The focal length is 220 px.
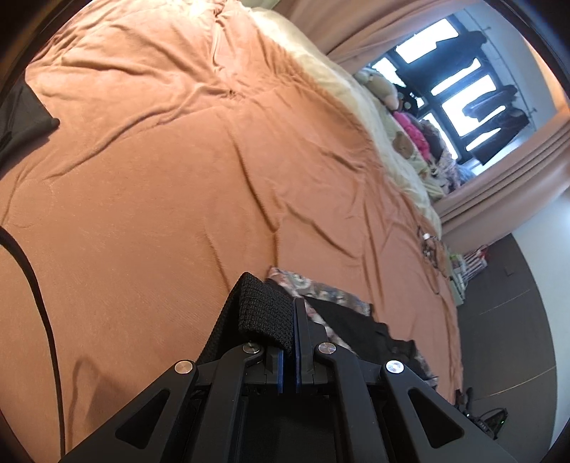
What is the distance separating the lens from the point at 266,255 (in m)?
0.240

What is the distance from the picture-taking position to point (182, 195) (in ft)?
0.661

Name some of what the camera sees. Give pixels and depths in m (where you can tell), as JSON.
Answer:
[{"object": "cream blanket", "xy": [342, 82], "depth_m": 0.644}, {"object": "orange bedspread", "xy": [160, 171], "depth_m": 0.194}, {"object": "black cable", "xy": [39, 306]}, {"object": "dark garment", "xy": [21, 121]}]

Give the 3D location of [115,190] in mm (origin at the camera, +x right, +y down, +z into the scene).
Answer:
(-158, -51, 152)

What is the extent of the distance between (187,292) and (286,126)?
42.2 centimetres

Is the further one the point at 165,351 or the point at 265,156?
the point at 265,156

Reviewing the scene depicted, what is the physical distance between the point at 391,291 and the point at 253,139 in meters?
0.399

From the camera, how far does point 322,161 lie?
473mm

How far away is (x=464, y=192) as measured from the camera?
45.94 inches

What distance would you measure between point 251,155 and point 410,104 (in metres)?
1.896

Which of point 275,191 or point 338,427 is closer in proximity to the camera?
point 338,427

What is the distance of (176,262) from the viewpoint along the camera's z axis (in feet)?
0.558

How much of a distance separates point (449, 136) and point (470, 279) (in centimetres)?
147.1

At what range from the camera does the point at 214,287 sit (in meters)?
0.184

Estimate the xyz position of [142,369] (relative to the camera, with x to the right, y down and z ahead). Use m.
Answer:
(-0.103, 0.089, 0.112)

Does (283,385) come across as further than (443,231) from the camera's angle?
No

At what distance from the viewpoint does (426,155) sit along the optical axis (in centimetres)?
128.4

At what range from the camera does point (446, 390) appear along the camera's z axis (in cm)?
44.8
